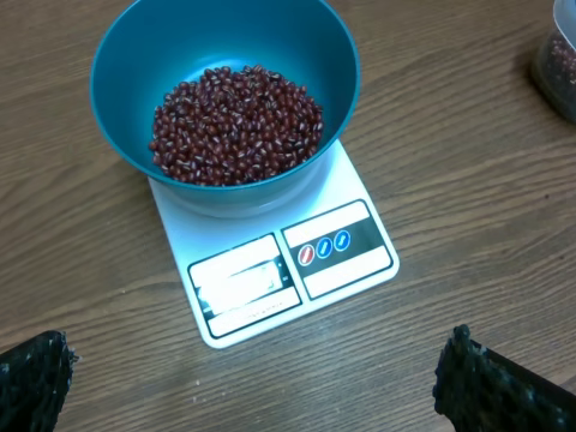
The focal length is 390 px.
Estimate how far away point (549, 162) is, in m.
0.326
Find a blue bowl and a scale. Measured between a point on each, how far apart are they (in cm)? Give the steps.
Blue bowl: pixel (172, 37), depth ≈ 29.0 cm
Scale: pixel (279, 262), depth ≈ 28.2 cm
Gap in the image plane ≈ 18.5 cm
Depth gap = 29.0 − 28.2 = 0.8 cm
Straight-line distance = √(gap in the image plane² + depth gap²) = √(18.5² + 0.8²) = 18.5 cm
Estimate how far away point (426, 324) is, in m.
0.282
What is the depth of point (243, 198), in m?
0.242
